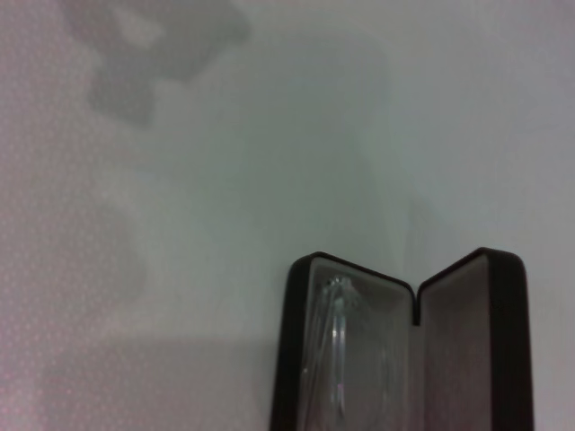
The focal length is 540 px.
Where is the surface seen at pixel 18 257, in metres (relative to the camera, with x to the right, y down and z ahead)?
(-0.081, 0.012, 0.163)

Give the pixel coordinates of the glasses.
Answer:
(340,355)

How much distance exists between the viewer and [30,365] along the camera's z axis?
0.156 meters

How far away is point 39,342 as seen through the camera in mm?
159

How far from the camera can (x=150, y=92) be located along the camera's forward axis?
203 millimetres

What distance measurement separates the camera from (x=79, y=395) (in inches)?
6.38

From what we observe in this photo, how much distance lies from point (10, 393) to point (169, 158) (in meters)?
0.093

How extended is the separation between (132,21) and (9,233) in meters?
0.092

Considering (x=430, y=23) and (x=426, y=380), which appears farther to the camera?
(x=430, y=23)

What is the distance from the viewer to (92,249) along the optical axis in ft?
0.578

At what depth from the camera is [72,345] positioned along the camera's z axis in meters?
0.165

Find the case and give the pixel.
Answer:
(462, 360)

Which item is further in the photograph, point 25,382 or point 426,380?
point 426,380

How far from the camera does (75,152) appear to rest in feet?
0.592

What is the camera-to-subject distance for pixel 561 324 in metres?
0.360

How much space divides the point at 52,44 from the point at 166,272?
0.282 ft

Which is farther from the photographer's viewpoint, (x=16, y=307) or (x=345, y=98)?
(x=345, y=98)

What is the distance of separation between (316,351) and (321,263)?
35 millimetres

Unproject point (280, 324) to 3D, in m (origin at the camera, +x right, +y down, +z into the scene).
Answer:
(-0.005, 0.043, 0.215)
